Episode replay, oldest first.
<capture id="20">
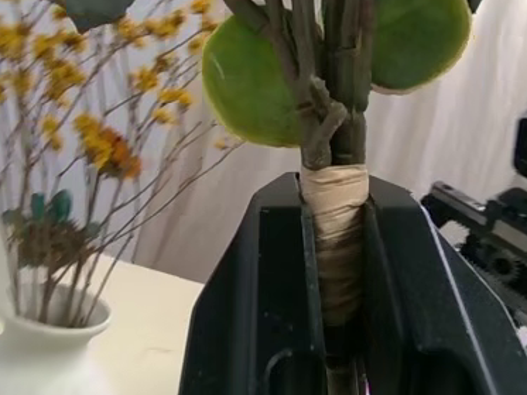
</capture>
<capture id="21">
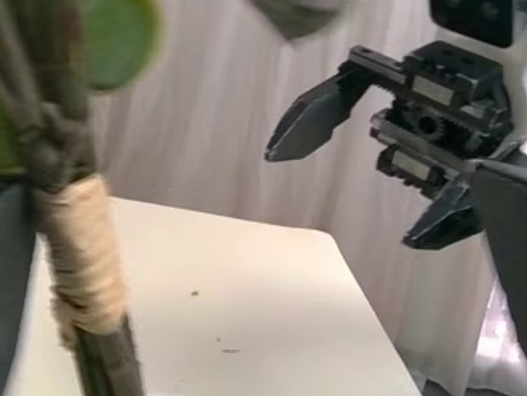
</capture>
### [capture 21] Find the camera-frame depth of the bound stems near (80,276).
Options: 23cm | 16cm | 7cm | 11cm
11cm

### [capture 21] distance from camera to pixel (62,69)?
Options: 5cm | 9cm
9cm

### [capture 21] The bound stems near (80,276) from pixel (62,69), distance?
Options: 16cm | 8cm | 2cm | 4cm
4cm

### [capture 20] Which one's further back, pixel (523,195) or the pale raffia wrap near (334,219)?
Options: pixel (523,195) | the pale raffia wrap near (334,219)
pixel (523,195)

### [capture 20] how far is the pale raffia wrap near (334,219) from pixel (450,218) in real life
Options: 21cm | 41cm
21cm

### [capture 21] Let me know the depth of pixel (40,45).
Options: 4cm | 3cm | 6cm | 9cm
9cm

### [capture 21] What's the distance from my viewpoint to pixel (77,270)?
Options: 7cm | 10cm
10cm

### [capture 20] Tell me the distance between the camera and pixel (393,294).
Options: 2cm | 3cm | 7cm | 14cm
7cm

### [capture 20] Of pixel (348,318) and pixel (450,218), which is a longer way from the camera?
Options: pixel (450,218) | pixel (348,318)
pixel (450,218)

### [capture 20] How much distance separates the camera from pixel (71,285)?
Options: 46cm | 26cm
26cm

